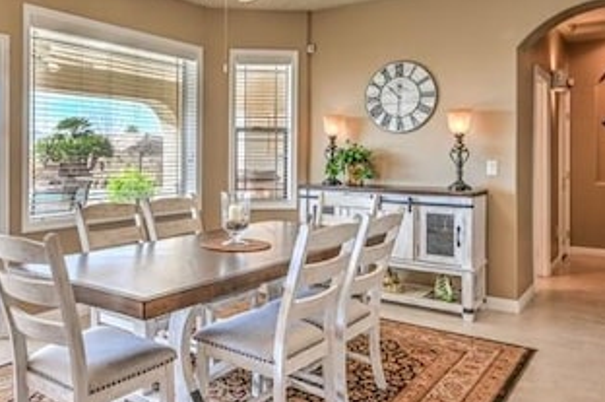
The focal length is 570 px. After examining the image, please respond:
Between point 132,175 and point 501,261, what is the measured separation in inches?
129

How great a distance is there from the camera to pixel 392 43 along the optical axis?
5607mm

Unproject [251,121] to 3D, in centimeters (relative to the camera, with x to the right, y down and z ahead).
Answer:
(-56, -84, 597)

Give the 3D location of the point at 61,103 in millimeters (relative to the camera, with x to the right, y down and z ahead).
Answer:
(-1931, -773, 4294)

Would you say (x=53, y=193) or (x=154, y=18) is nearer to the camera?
(x=53, y=193)

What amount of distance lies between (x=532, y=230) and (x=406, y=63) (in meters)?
1.97

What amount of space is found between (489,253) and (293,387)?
104 inches

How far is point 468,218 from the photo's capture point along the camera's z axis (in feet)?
16.1

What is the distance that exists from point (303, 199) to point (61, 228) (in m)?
2.26

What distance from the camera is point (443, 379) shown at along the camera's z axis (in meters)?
3.64

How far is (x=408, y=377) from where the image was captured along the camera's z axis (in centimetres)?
363

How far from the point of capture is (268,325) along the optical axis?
2.83 m

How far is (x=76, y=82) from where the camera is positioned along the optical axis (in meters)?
4.41

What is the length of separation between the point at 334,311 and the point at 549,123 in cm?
481

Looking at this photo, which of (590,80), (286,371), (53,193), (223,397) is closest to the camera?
(286,371)

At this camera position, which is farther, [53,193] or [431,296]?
[431,296]

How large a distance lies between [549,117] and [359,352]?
158 inches

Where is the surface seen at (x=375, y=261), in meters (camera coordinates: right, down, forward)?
(0.34, 0.29, 2.98)

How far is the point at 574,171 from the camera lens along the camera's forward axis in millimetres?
7987

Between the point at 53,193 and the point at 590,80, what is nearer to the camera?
the point at 53,193

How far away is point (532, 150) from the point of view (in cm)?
572

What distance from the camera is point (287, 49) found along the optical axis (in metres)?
5.95

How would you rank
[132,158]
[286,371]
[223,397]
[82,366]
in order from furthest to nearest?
[132,158] → [223,397] → [286,371] → [82,366]
